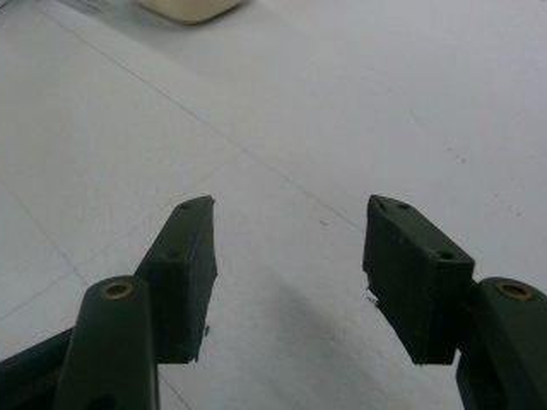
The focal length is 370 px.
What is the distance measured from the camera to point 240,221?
0.519ft

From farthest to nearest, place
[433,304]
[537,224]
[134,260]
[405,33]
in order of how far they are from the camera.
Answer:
[405,33] → [537,224] → [134,260] → [433,304]

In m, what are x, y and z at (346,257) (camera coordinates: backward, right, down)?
(-0.151, 0.029, 0.021)

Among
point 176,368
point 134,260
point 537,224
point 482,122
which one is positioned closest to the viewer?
point 176,368

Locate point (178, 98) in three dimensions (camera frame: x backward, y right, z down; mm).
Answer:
(-207, -54, -60)

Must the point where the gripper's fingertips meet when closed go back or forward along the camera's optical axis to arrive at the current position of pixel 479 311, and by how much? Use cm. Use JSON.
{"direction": "back", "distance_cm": 4.5}

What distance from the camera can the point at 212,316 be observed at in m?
0.132

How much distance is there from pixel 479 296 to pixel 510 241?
111mm

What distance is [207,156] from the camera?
180mm

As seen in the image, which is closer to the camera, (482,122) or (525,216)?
(525,216)

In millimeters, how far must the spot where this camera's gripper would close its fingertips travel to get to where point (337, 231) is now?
51

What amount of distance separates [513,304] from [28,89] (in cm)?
24.3

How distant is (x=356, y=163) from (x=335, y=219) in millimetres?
37

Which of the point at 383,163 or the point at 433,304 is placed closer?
the point at 433,304

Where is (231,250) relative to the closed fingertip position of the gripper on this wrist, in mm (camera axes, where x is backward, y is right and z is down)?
(-36, -21, 12)

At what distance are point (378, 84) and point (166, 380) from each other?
0.194m

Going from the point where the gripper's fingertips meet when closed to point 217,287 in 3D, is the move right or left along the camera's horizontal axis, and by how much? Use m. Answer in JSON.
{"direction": "left", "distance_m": 0.025}

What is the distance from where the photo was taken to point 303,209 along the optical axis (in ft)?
0.538

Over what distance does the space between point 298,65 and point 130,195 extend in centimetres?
13.4

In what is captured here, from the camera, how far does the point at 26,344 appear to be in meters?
0.122

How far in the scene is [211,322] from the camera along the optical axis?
13.1 cm

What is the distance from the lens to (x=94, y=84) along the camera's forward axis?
211 mm

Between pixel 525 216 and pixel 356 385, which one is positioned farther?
pixel 525 216

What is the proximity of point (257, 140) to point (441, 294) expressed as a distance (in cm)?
13.3

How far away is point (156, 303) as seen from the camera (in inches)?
2.82

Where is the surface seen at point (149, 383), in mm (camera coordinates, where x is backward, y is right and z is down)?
(-49, -17, 24)

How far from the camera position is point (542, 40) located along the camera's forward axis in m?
0.269
